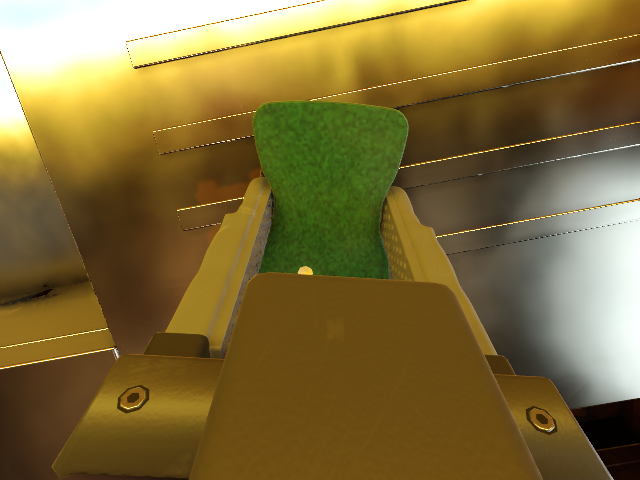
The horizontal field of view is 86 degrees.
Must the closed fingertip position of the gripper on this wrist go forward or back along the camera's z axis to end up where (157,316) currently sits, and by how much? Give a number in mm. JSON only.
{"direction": "forward", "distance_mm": 29}

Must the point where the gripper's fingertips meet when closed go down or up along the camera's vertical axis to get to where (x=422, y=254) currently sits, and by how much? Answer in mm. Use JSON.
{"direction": "down", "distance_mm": 25}

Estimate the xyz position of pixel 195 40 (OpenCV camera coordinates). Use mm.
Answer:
(-57, -92, 158)

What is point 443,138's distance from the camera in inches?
6.82

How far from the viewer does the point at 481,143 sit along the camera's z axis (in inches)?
6.86

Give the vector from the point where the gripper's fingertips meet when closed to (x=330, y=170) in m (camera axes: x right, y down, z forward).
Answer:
(0.001, -0.009, -0.023)

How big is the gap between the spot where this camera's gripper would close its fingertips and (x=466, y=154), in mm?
74

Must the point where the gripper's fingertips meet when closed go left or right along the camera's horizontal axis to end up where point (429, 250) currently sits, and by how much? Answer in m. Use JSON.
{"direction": "right", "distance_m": 0.034}

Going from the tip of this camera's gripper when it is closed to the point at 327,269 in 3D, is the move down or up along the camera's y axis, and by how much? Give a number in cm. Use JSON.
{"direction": "down", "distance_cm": 3.4}

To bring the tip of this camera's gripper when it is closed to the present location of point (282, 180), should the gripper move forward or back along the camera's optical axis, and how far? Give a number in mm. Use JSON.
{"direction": "back", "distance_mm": 21}

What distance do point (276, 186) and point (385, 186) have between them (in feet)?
0.154

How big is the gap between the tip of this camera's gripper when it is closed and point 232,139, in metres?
0.055

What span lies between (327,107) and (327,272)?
7.1 cm

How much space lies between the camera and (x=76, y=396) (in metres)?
0.210

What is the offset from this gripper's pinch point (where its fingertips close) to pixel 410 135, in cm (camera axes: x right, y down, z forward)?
(4.2, -3.2, 0.5)

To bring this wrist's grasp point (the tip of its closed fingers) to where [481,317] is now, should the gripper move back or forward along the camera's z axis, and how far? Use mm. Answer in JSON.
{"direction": "forward", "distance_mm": 33}

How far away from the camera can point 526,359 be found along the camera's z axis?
0.208 meters

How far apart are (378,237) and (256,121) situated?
0.236 feet

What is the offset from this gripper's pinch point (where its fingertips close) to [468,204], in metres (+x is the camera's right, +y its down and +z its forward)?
(0.075, 0.002, 0.015)

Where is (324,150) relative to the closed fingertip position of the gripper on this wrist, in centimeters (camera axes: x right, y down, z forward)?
(-0.2, -1.7, -2.5)
